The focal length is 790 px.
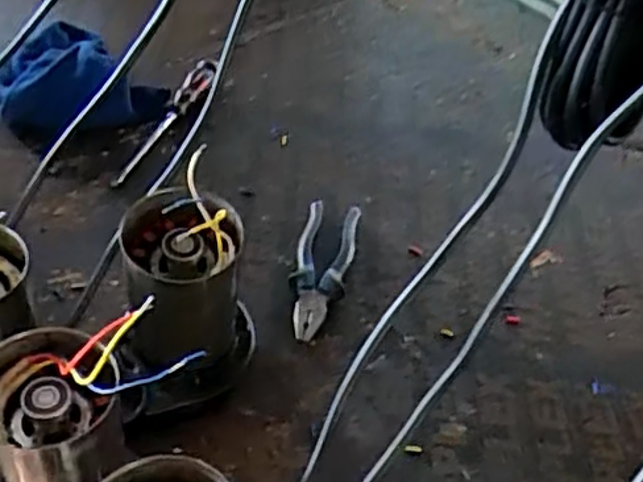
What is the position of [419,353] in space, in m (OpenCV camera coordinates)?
(0.094, 0.108, 0.758)

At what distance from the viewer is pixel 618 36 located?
452 millimetres

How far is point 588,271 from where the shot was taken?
0.878m

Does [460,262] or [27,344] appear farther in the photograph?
[460,262]

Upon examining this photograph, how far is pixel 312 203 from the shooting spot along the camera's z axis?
0.879 meters

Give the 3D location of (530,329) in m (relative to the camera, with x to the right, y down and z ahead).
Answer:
(0.213, 0.091, 0.807)

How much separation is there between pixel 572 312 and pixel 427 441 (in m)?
0.240

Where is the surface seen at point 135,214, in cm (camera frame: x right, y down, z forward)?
(-14.7, -2.1, 62.6)

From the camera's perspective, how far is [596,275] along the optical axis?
87.2 centimetres

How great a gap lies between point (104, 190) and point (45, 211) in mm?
67

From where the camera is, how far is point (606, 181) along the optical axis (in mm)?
1013

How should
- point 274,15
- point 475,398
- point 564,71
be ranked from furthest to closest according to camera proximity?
point 274,15
point 475,398
point 564,71

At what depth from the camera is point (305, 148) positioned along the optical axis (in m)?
0.978

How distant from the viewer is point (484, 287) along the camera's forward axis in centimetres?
81.6

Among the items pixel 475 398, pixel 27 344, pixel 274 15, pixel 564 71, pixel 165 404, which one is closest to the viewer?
pixel 564 71

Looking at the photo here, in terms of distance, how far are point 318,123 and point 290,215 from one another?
18.6 cm

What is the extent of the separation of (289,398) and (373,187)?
312 millimetres

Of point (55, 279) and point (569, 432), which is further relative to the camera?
point (55, 279)

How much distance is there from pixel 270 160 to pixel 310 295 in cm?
24.4

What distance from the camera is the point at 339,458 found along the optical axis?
2.254 ft

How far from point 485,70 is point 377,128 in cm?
22.9

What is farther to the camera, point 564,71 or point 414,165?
point 414,165

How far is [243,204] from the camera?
0.896 metres
